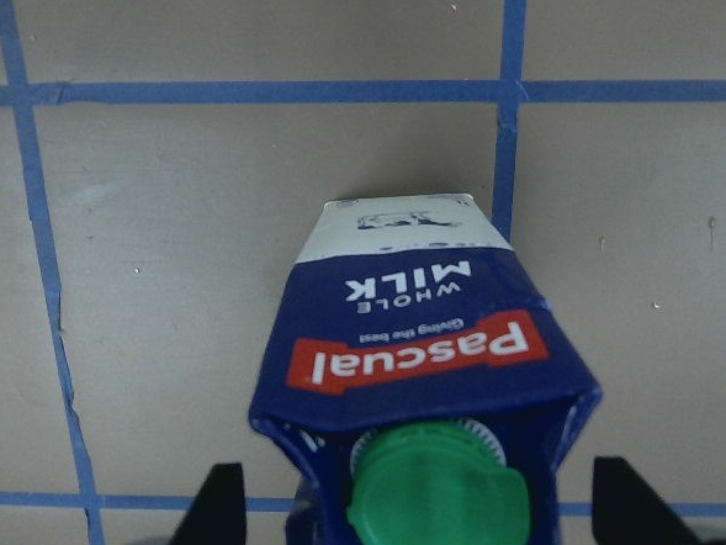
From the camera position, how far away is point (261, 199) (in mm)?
290

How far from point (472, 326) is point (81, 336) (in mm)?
257

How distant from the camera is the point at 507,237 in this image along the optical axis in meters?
0.291

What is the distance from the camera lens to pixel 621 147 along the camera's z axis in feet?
0.897

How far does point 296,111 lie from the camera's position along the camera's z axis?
276mm

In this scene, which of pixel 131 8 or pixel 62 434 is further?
pixel 62 434

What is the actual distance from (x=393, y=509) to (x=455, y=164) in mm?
199

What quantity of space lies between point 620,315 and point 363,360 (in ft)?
0.705

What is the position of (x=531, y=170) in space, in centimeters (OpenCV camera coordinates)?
(8.3, -5.0, 27.9)

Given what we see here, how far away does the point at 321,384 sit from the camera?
128 mm

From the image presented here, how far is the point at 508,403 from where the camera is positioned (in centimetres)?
11.4

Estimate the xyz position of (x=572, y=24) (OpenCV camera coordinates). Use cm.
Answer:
(9.5, -11.3, 25.7)

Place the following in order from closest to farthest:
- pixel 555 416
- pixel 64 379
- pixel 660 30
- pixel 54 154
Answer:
pixel 555 416 < pixel 660 30 < pixel 54 154 < pixel 64 379

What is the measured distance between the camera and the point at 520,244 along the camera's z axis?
0.956 ft

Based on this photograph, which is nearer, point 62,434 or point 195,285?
point 195,285

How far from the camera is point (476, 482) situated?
110mm

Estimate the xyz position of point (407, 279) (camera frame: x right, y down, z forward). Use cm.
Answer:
(1.3, 0.2, 16.6)

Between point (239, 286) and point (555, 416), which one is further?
point (239, 286)

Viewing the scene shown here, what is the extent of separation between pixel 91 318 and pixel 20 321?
0.041 m

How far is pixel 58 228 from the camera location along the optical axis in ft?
0.986

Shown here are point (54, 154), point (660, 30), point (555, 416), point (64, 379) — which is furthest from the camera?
point (64, 379)

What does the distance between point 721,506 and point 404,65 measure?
0.312 metres

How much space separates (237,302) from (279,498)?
0.128 meters
